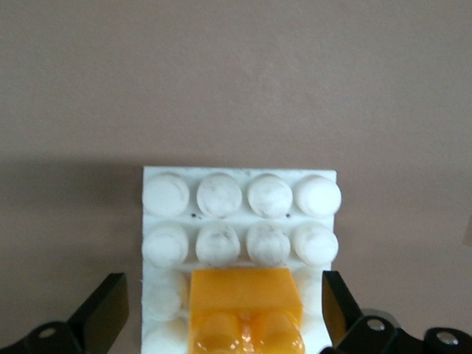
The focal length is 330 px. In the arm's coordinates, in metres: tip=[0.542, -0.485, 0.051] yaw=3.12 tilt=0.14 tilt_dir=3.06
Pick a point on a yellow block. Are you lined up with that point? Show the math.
Yellow block: pixel (247, 313)
Spot straight below the gripper: (221, 249)
Error right in the image ≈ 0.011 m
Error up in the image ≈ -0.022 m
Image right, in the arm's axes = (cos(yaw), sin(yaw)) = (cos(3.12), sin(3.12)) = (-1.000, 0.022)
Image up, in the arm's axes = (-sin(yaw), cos(yaw)) = (-0.022, -1.000)
Move = error right · image right + error up · image up = 0.011 · (-1.000, 0.022) + (-0.022) · (-0.022, -1.000) = (-0.011, 0.022) m
Goal = tip + move = (0.542, -0.485) + (-0.011, 0.022) = (0.531, -0.463) m
Length of the move = √((-0.011)² + 0.022²) = 0.025 m
Lined up (within 0.02 m)? 0.025 ≥ 0.02, so no
